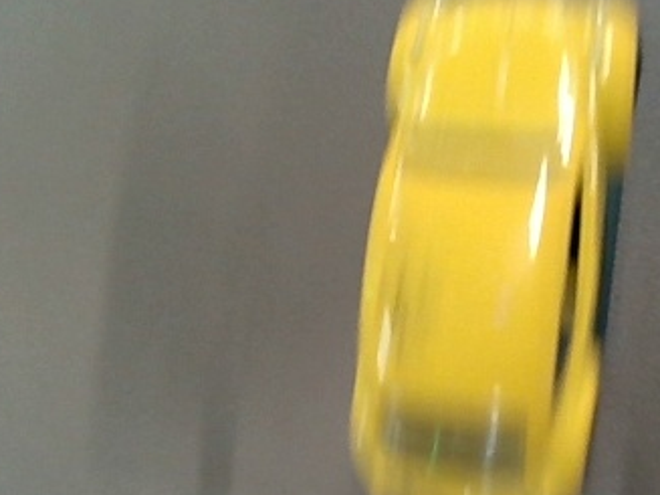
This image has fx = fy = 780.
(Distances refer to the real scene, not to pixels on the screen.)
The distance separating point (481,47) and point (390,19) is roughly 0.05 m.
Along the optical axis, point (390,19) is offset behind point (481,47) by 0.05 m.
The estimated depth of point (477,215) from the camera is 0.12 m.
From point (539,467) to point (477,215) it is 0.04 m.
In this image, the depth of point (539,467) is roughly 0.12 m.
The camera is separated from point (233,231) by 0.19 m.
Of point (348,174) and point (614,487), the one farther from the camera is point (348,174).
